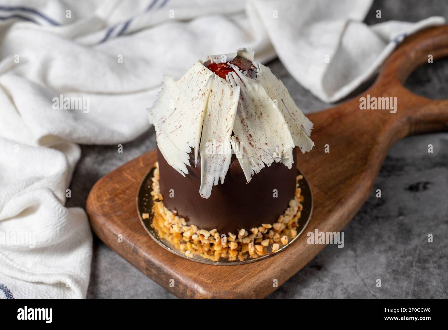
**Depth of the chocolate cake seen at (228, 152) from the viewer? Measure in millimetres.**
421 millimetres

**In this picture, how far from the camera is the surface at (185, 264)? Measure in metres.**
0.449 metres

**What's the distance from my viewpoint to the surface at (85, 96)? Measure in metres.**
0.586 metres

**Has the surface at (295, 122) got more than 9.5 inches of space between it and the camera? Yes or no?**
yes

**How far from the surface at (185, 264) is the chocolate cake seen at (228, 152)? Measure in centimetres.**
7.1 centimetres

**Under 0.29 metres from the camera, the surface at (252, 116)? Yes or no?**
no

